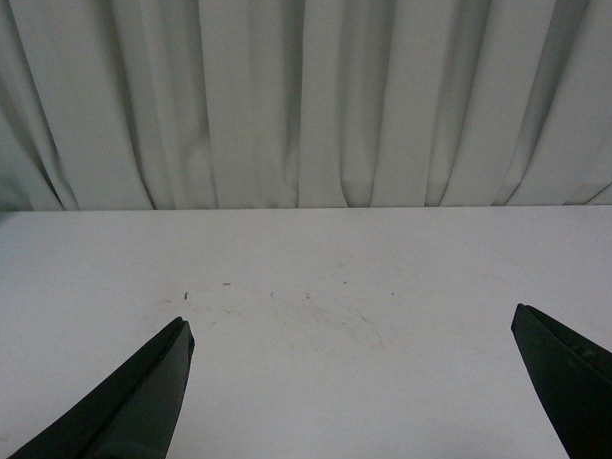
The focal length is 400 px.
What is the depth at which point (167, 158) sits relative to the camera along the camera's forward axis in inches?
24.29

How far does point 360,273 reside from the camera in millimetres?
566

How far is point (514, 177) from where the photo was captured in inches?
25.80

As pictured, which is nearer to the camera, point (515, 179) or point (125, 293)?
point (125, 293)

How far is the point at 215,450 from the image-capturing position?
0.338 meters

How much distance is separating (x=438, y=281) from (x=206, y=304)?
1.024ft

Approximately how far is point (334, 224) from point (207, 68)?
321 millimetres

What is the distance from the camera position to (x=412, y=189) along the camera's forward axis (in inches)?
25.53

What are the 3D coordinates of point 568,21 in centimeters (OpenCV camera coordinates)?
(35.0, -27.8, 53.1)

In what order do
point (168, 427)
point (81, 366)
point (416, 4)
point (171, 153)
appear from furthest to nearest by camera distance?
point (171, 153)
point (416, 4)
point (81, 366)
point (168, 427)

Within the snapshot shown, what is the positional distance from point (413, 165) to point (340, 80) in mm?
175

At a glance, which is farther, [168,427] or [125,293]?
[125,293]

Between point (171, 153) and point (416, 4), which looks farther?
point (171, 153)

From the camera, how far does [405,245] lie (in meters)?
0.641

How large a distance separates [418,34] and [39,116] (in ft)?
1.826

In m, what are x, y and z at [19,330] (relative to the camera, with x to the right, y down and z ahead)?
(-0.340, 0.120, 0.464)

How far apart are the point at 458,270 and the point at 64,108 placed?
2.016 feet

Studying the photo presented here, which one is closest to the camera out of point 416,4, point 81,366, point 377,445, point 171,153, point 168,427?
point 168,427

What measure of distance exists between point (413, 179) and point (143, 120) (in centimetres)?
42.7

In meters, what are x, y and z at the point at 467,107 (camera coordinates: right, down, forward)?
(0.237, -0.180, 0.586)

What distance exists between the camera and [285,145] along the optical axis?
2.012 ft

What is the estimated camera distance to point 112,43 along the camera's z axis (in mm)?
535

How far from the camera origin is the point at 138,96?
0.575 meters
